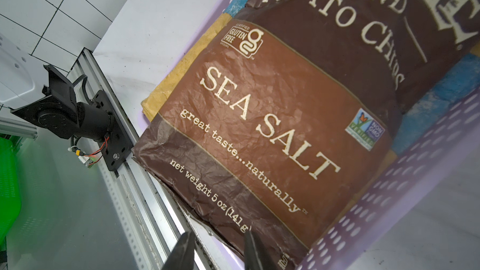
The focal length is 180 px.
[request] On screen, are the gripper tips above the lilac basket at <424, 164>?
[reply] no
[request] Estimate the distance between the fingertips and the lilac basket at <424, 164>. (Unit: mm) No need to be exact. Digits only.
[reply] 147
